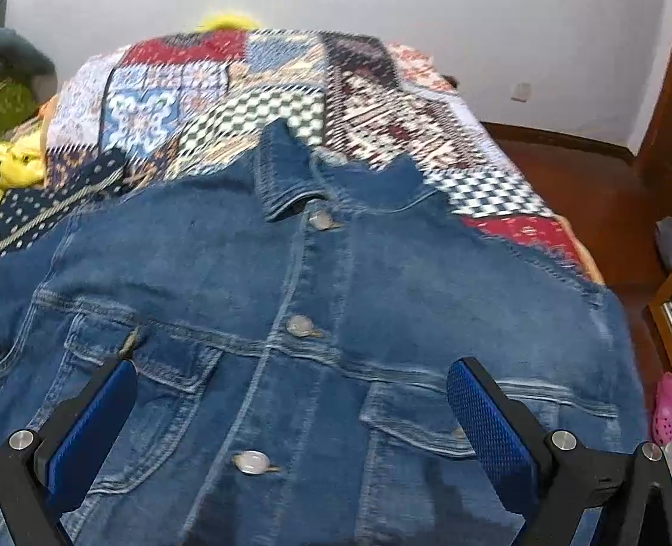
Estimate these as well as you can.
Q1. How much more distant than the spot at <92, 545> is the spot at <205, 194>, in m? Answer in JSON.
A1. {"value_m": 0.199}

Q2. How far into the scene is the spot at <163, 204>, counting from the camera, in m? Answer in JSON.
A2. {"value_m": 0.313}

Q3. What's the length of the vector from the spot at <124, 269> to the spot at <92, 545>, in m? Answer in JSON.
A3. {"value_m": 0.218}

Q4. What distance separates the spot at <59, 181> from the camera, in m? Answer in JSON.
A4. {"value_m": 0.460}

